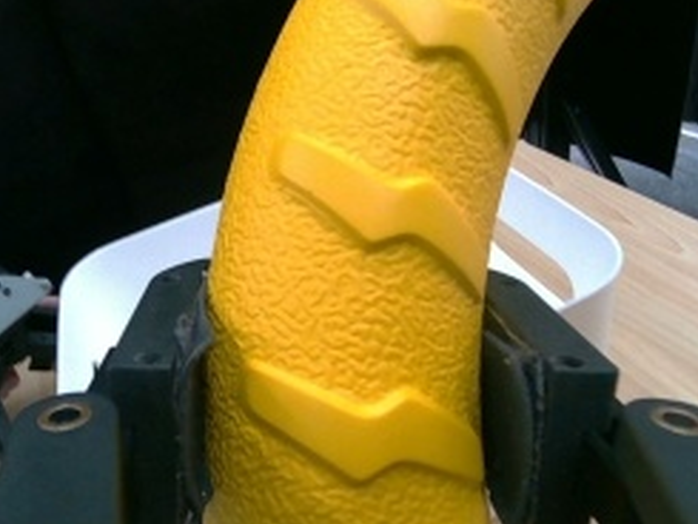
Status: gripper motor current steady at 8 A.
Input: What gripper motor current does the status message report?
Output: 8 A
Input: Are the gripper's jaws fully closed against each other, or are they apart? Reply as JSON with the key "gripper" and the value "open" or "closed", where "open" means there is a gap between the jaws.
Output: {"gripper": "open"}
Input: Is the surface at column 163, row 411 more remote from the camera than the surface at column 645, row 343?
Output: no
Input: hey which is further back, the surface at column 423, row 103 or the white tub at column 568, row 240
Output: the white tub at column 568, row 240
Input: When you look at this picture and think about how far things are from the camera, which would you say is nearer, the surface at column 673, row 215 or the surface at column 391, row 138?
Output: the surface at column 391, row 138
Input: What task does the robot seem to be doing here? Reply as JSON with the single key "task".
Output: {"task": "gripping a yellow textured object above a table with a white container on it"}
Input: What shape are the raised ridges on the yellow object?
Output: The raised ridges are zigzag-shaped bands.
